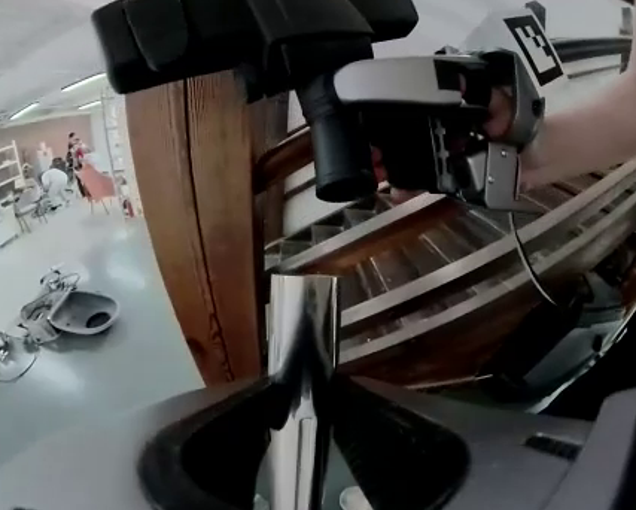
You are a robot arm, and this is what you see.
Question: Give me the range from the camera to the chrome vacuum wand at (304, 376). (in inches)
Answer: About 3 inches

Question: please estimate depth for point (212, 239)
(in inches)
Answer: About 11 inches

Question: Is point (183, 251) further away from the camera than point (398, 103)? Reply YES or NO.
Answer: YES

Question: What's the as-the-crow-flies distance from point (119, 128) to point (279, 339) in inches?
Answer: About 136 inches

Question: If you measured from the camera, would point (119, 128) or point (279, 339) be closer?
Answer: Point (279, 339)

Question: Estimate how far the chrome vacuum wand at (304, 376) lies from point (398, 103) in the physical scene. (in inches)
Answer: About 6 inches

Question: Checking: how far is point (183, 251) from point (253, 149) in inches?
Answer: About 7 inches

